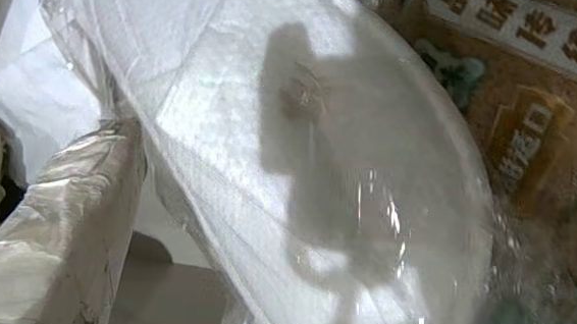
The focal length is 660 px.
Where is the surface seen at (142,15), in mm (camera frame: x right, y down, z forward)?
(-61, -61, 280)

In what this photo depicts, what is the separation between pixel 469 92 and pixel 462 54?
1.6 cm

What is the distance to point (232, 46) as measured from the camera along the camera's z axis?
9.82 inches

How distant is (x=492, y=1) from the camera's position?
26.1 cm

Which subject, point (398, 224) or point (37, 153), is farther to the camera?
point (37, 153)

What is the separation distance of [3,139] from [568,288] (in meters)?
0.336

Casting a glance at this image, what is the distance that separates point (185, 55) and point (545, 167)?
0.146 m

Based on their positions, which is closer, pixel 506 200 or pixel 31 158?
pixel 506 200

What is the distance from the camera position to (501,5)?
0.260 meters

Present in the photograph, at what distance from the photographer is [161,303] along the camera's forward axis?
1.264ft

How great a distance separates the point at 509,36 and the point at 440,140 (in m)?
0.077

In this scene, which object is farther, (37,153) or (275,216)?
(37,153)

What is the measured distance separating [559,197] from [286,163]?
0.104 meters

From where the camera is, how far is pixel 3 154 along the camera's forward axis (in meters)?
0.408

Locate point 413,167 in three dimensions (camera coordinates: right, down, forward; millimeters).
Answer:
(40, 2, 209)

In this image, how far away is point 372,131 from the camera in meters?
0.217

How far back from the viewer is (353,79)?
0.222m

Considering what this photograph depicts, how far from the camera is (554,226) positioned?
0.247 meters

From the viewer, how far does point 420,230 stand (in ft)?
0.685

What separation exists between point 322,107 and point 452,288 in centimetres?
7.5

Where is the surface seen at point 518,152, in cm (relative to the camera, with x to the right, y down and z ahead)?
(8.9, -0.4, 25.0)
